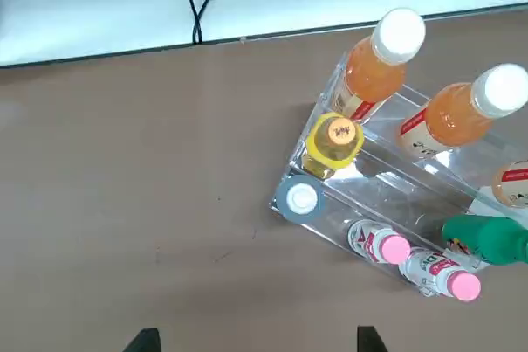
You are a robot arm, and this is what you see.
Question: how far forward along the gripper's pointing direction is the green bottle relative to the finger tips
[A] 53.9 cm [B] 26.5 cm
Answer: B

